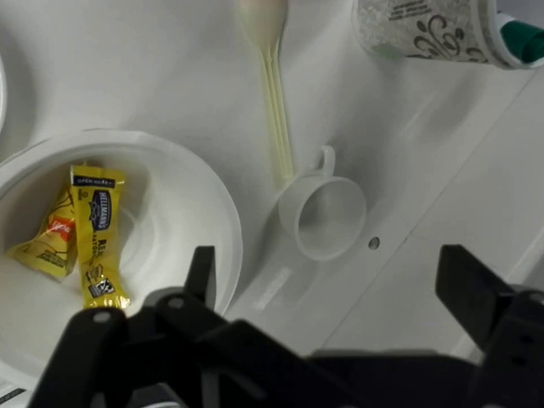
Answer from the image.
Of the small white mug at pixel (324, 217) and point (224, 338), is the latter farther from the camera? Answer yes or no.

no

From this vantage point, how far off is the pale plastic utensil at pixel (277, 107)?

30.1 cm

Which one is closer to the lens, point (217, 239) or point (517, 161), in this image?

point (217, 239)

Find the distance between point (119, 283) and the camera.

27.4 cm

